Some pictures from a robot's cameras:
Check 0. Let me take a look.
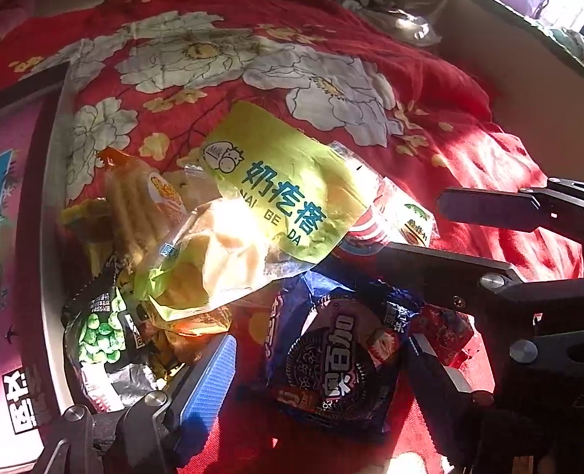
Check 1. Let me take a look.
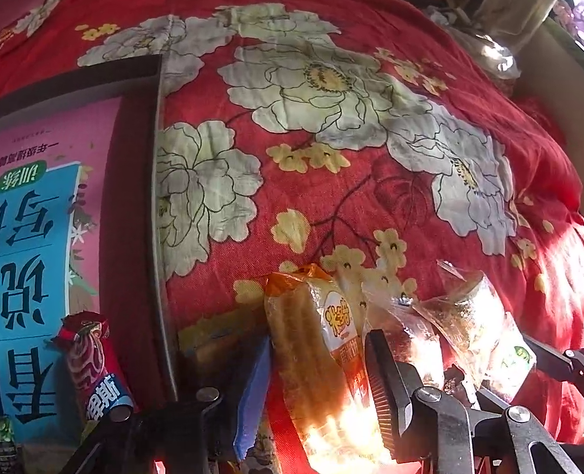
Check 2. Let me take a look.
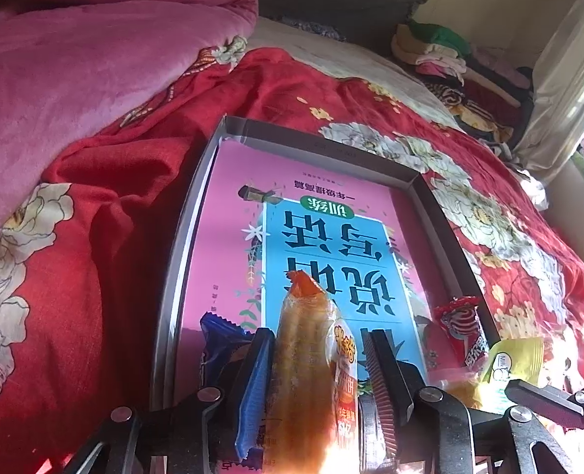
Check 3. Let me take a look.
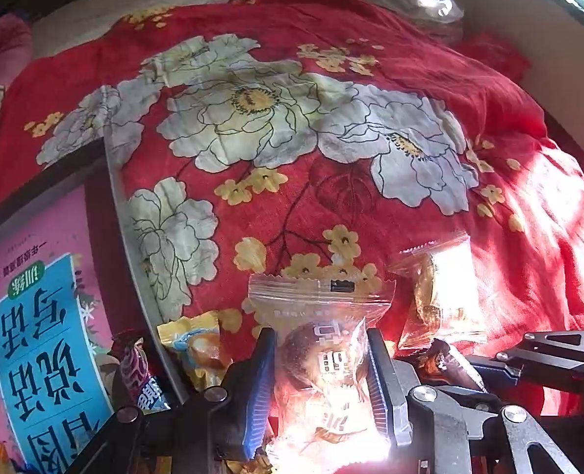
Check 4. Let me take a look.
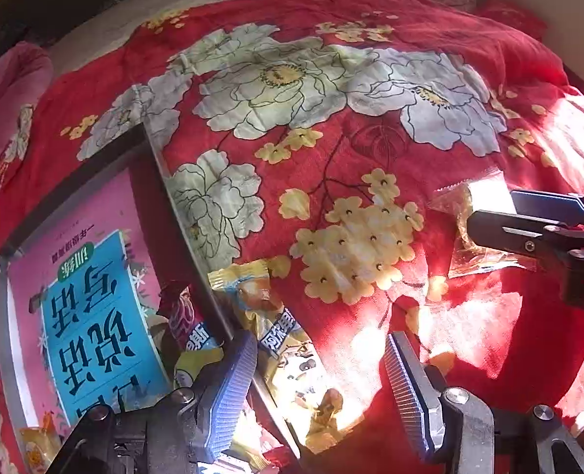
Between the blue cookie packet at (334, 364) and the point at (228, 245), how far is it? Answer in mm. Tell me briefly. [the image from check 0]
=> About 60 millimeters apart.
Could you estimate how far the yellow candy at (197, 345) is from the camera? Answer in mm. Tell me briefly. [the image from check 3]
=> 145 millimeters from the camera.
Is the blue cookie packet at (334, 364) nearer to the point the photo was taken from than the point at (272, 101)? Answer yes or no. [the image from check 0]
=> yes
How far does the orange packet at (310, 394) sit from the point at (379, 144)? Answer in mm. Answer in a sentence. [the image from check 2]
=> It comes to 389 millimeters.
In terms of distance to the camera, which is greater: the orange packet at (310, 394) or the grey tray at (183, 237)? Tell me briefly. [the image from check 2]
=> Looks like the grey tray.
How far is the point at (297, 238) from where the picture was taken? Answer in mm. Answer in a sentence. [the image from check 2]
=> I'd estimate 229 millimeters.
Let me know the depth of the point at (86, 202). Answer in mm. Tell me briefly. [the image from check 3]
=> Looks like 206 millimeters.
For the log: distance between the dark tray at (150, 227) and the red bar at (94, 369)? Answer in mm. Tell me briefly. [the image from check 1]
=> Just about 65 millimeters.
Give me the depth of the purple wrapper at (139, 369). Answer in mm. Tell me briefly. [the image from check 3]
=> Around 130 millimeters.
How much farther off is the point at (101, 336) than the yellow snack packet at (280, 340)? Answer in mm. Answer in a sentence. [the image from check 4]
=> The point at (101, 336) sits 29 millimeters further back.
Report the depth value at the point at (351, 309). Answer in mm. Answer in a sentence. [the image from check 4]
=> The point at (351, 309) sits about 161 millimeters away.
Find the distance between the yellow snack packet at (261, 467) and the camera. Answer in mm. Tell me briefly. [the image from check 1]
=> Roughly 85 millimeters from the viewpoint.
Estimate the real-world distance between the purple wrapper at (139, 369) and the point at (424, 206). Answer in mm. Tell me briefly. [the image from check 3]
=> Close to 210 millimeters.
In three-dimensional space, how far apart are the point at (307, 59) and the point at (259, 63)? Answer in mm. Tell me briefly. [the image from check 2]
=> Roughly 357 millimeters.
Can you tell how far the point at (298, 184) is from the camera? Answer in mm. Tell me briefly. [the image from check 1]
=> Looks like 173 millimeters.
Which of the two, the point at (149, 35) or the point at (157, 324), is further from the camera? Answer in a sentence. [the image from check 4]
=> It's the point at (149, 35).
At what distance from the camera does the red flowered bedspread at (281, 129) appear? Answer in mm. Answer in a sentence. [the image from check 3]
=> That's 234 millimeters.
